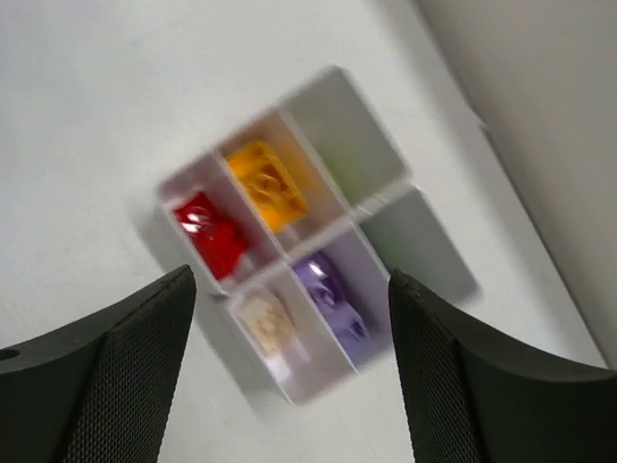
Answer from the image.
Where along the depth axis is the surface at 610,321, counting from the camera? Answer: ~0.501 m
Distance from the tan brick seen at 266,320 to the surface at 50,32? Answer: ~0.296 m
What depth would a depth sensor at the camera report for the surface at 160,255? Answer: ~0.366 m
